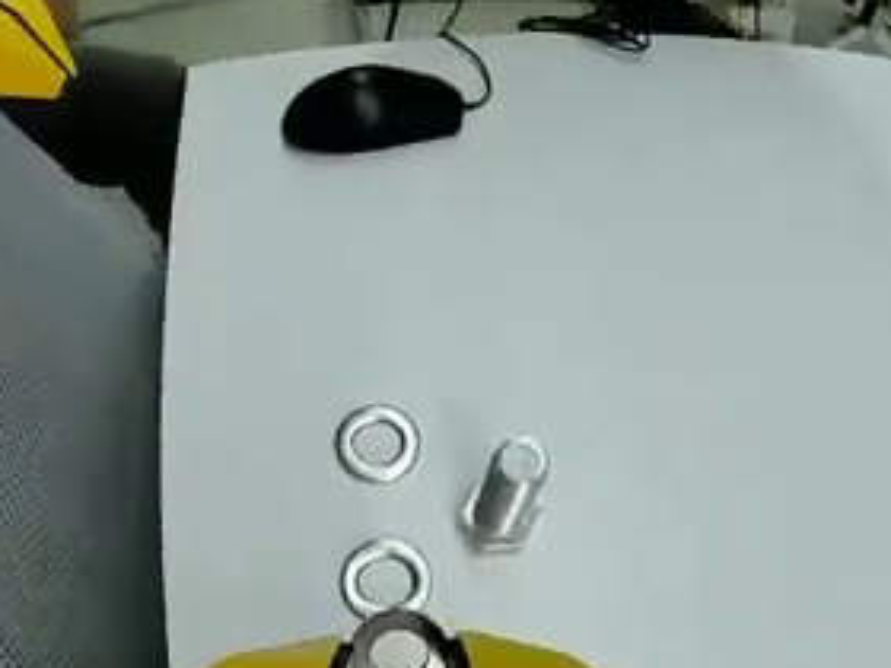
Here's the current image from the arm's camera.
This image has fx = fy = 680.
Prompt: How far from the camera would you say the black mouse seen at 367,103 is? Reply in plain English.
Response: The photo places the black mouse seen at 367,103 at a depth of 38.4 cm.

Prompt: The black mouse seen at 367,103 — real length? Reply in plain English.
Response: The maximum extent of the black mouse seen at 367,103 is roughly 10.6 cm.

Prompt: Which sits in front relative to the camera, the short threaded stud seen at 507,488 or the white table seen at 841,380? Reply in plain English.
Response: Comparing the short threaded stud seen at 507,488 and the white table seen at 841,380, the smaller distance from the camera belongs to the short threaded stud.

